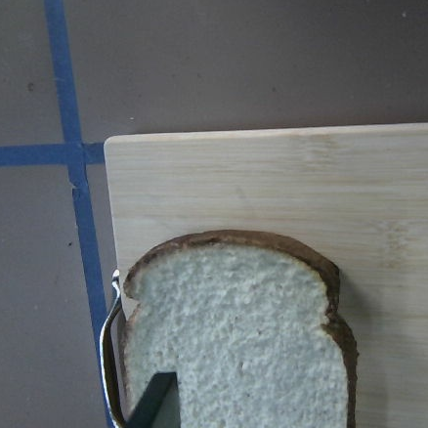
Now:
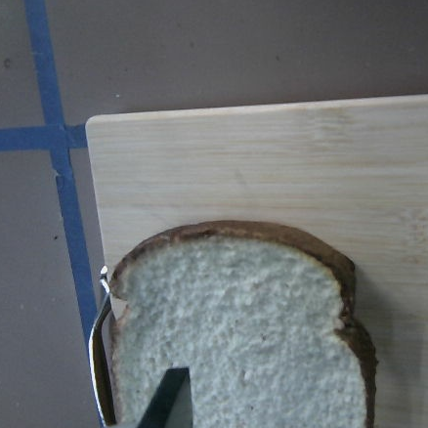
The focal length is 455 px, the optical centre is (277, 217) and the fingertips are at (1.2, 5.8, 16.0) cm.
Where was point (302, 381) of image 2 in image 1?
[293, 371]
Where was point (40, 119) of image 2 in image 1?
[60, 137]
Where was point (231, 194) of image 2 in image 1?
[232, 207]
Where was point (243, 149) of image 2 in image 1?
[244, 168]
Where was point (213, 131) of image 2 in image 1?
[218, 152]
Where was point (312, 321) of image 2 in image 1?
[302, 317]
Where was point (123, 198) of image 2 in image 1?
[136, 210]
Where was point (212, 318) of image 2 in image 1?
[214, 315]
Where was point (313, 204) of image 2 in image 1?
[303, 216]
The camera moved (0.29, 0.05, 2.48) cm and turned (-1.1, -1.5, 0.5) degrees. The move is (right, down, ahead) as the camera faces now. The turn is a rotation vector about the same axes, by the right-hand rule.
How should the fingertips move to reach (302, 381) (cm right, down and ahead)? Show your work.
In image 1: (293, 371)
Lens distortion: small
With the camera's turn undone = (293, 371) rotated by (1.1, 1.5, -0.5) degrees = (306, 361)
Disparity in y = 361 - 381 = -20 px
Pixels from centre = 361 - 217 = 144 px
Depth = (focal length * move down - pixels from centre * move ahead) / disparity = (455 * 0.05 - 144 * 2.48) / (-20) = (22.75 - 357.12) / (-20) = -334.37 / (-20) = 16.7 cm
Right of the camera = (x - centre x) * depth / focal length = (302 - 277) * 16.7 / 455 = 0.9 cm
Down from the camera = (y - centre y) * depth / focal length = (381 - 217) * 16.7 / 455 = 6.0 cm
Offset = (right, down, depth) - fingertips = (0.9, 6.0, 16.7) - (1.2, 5.8, 16.0) = (-0.3, 0.2, 0.7) cm
Would the fingertips close on that exact spot? maybe
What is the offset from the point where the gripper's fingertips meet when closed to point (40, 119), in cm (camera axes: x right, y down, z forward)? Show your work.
In image 1: (60, 137)
Lens distortion: small
With the camera's turn undone = (60, 137) rotated by (1.1, 1.5, -0.5) degrees = (73, 131)
Disparity in x = 73 - 40 = 33 px
Pixels from centre = 73 - 277 = -204 px
Depth = (focal length * move right - pixels from centre * move ahead) / disparity = (455 * 0.29 - (-204) * 2.48) / 33 = (131.95 - (-505.92)) / 33 = 637.87 / 33 = 19.3 cm
Right of the camera = (x - centre x) * depth / focal length = (40 - 277) * 19.3 / 455 = -10.1 cm
Down from the camera = (y - centre y) * depth / focal length = (119 - 217) * 19.3 / 455 = -4.2 cm
Offset = (right, down, depth) - fingertips = (-10.1, -4.2, 19.3) - (1.2, 5.8, 16.0) = (-11.3, -10.0, 3.3) cm
Would the fingertips close on that exact spot? no
